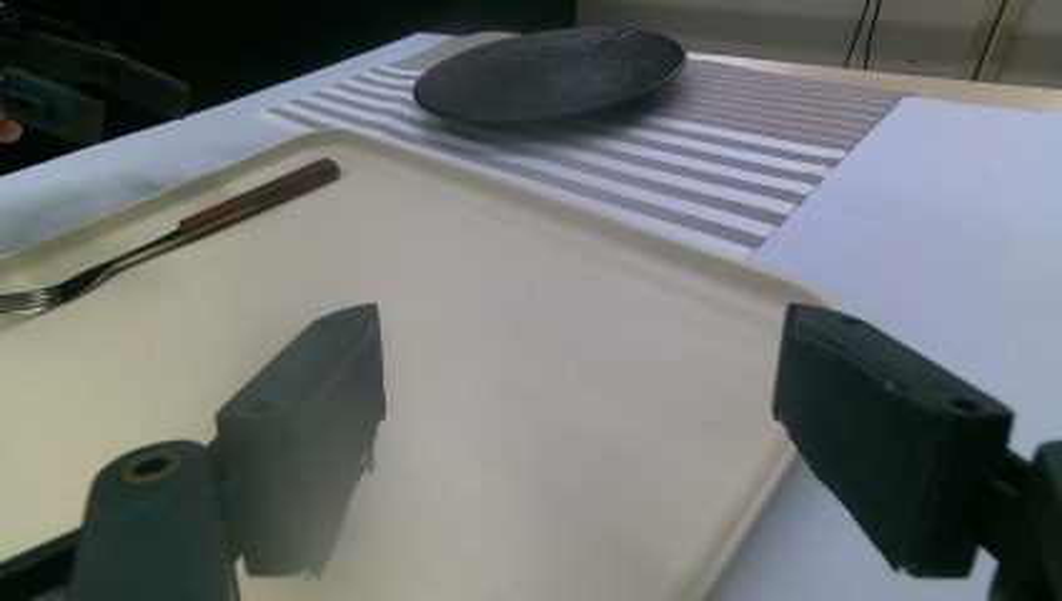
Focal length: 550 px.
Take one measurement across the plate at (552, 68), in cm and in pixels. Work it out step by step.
Real size ≈ 20.1 cm
Edge pixels: (417, 102), (683, 49)
Apparent size = √((683 - 417)² + (102 - 49)²) = 271 px
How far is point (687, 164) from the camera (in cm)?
31.3
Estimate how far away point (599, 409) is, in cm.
18.1
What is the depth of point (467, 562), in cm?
14.6
